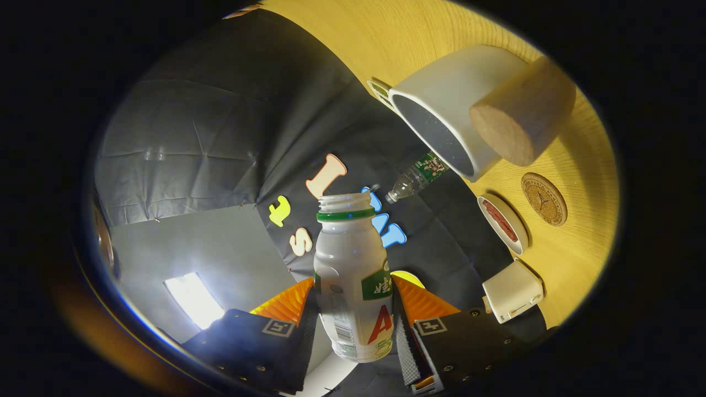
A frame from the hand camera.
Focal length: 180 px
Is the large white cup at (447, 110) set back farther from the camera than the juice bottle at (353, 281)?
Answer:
no
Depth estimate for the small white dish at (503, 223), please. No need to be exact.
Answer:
approximately 36 cm
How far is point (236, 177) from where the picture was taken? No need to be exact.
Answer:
approximately 101 cm
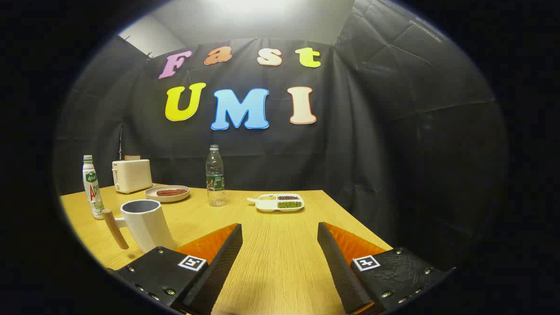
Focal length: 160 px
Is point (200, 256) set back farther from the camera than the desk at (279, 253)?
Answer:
no
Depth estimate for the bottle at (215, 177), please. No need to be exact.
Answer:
approximately 48 cm
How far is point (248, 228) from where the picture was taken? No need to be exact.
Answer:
approximately 33 cm
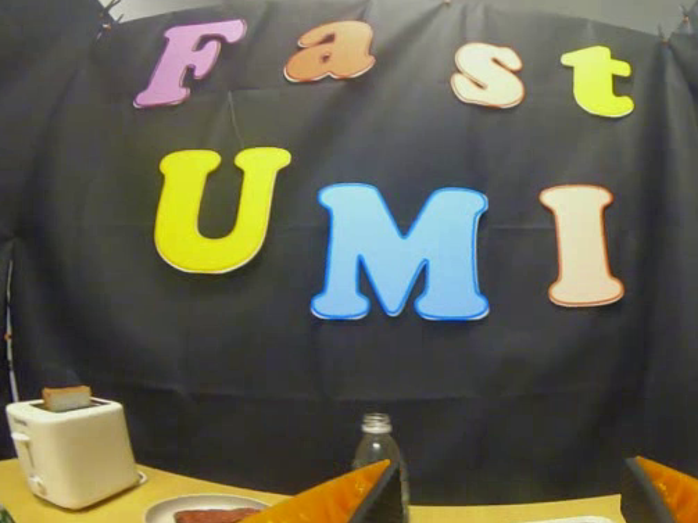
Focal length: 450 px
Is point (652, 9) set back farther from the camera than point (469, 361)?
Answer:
yes
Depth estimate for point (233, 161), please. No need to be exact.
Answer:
approximately 101 cm
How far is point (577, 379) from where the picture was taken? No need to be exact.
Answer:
approximately 75 cm
